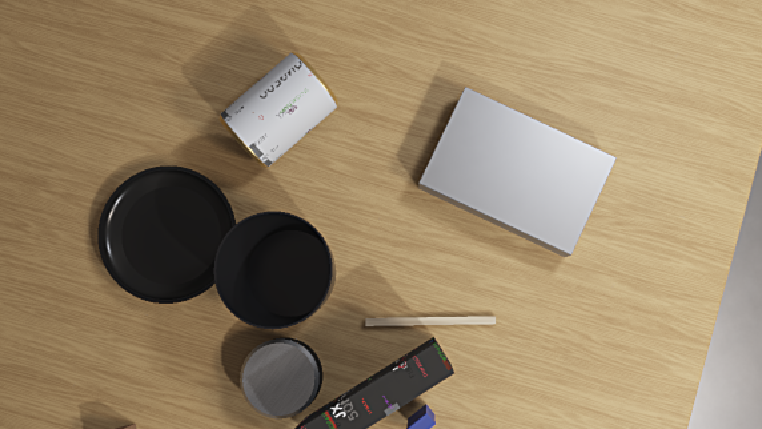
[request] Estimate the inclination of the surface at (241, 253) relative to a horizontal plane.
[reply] About 84°.
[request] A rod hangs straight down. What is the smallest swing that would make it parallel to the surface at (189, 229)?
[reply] About 90°.
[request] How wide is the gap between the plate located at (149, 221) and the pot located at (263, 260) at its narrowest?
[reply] About 14 mm.
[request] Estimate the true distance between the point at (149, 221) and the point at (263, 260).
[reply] About 136 mm.
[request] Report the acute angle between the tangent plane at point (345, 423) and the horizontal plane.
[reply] About 0°.
